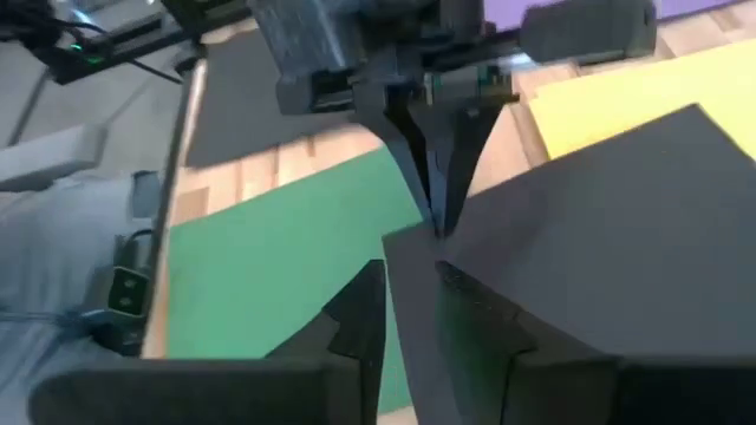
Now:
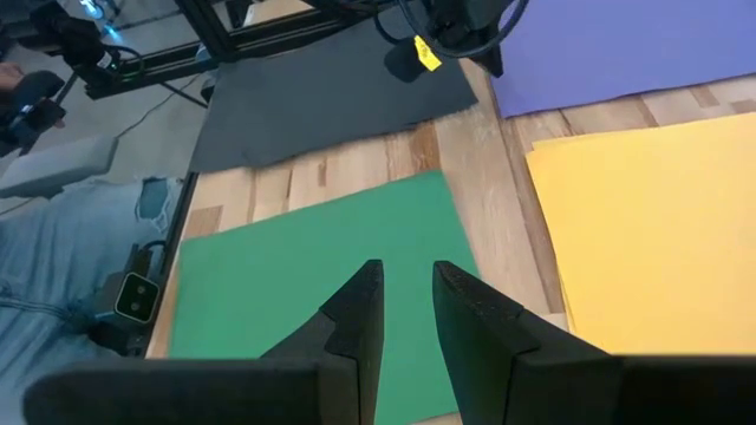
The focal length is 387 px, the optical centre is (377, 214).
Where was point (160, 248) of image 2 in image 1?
[147, 237]
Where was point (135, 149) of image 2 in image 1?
[121, 137]
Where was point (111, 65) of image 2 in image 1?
[74, 46]
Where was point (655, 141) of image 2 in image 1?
[672, 75]
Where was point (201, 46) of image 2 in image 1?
[169, 16]
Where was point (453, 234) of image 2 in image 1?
hidden
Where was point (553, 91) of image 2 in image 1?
hidden
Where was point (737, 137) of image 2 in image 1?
out of view
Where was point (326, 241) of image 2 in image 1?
[321, 215]
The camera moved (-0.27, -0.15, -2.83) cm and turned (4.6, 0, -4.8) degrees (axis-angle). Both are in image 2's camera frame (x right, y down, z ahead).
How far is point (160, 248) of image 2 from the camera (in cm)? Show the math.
Same point in image 1: (147, 237)
Lens distortion: small
With the camera's turn undone = (147, 237) rotated by (-4.6, 0, 4.8) degrees = (143, 249)
Shift in x = 143 - 160 = -17 px
Pixels from centre = 143 - 377 = -234 px
Depth = (focal length · move right - pixels from centre · move ahead) / shift = (387 · (-0.27) - (-234) · (-2.83)) / (-17) = (-104.49 - 662.22) / (-17) = -766.71 / (-17) = 45.1 cm
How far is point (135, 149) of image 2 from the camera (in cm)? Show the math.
Same point in image 1: (121, 137)
Lens distortion: small
With the camera's turn undone = (121, 137) rotated by (-4.6, 0, 4.8) degrees = (131, 148)
Shift in x = 131 - 135 = -4 px, too small to triangulate
Estimated depth ≈ 180.4 cm
